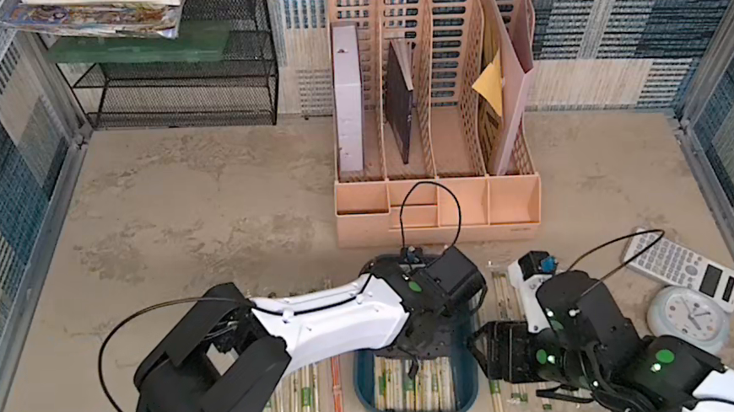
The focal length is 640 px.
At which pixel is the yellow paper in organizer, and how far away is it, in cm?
(488, 84), 90.3 cm
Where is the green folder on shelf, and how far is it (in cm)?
(187, 47), 96.4 cm
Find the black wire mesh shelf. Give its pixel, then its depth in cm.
(241, 90), 122.1 cm
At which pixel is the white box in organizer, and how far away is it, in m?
(346, 40), 1.058 m
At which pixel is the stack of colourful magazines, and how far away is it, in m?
(93, 11), 0.843 m
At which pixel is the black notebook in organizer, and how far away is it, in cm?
(399, 89), 103.6 cm
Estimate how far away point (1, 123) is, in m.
1.031
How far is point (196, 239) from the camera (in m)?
1.072
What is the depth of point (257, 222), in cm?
108.9
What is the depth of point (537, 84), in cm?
123.5
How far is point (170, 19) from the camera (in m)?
0.821
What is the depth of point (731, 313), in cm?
96.0
